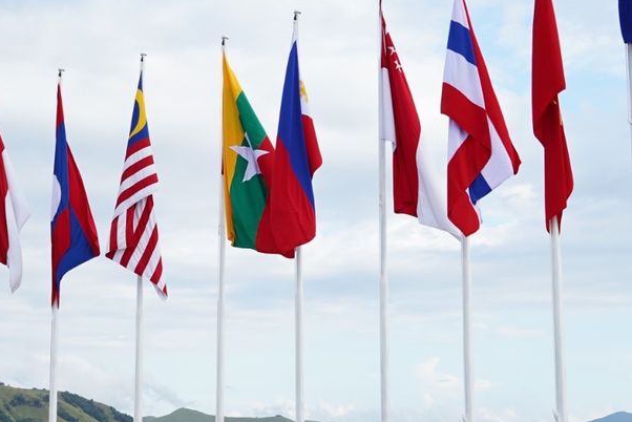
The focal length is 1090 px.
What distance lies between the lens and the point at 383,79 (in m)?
16.9

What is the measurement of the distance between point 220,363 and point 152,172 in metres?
3.61

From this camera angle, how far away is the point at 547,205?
13.8m

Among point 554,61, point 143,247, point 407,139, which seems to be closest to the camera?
point 554,61

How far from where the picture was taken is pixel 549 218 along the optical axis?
546 inches

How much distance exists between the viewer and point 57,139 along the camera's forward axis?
67.8 feet

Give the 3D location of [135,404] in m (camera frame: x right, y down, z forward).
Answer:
(-3.24, 3.48, 19.78)

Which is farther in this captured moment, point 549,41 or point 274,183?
point 274,183

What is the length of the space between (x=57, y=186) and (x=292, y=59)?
17.7 feet

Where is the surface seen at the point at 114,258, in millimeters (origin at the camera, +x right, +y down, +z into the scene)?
(-3538, 836, 19272)

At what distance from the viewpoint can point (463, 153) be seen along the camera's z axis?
49.5ft

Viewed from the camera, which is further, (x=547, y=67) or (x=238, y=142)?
(x=238, y=142)

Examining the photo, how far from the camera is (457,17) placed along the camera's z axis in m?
15.7

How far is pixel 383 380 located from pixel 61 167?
772 cm

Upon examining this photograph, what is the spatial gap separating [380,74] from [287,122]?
5.97ft

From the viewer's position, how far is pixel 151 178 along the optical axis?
19427 mm

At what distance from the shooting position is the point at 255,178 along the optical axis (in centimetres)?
1841

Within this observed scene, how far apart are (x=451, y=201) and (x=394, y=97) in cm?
221

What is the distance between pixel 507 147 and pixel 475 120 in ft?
1.98

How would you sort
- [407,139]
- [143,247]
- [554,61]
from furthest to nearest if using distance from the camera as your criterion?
[143,247], [407,139], [554,61]

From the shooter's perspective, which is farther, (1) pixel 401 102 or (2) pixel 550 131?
(1) pixel 401 102

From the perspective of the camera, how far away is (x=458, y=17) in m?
15.7

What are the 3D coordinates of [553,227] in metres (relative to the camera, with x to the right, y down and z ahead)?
(3.04, 0.21, 13.88)
